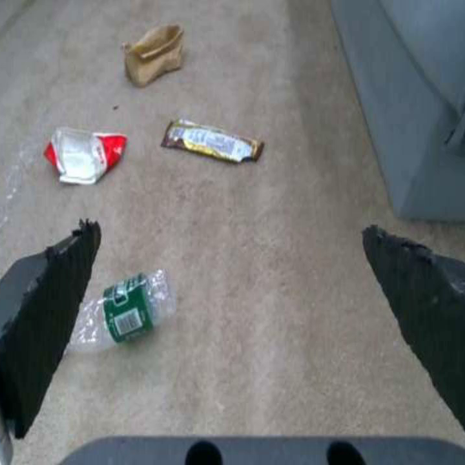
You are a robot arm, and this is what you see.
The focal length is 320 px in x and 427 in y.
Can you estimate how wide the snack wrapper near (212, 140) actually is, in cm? 6.1 centimetres
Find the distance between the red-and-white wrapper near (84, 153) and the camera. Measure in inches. 24.3 inches
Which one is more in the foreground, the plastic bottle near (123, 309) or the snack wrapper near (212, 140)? the plastic bottle
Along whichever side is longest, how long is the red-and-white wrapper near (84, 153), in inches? 5.7 inches
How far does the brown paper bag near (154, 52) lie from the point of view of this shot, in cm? 80.3 centimetres
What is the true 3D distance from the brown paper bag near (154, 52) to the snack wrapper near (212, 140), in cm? 29.7 centimetres
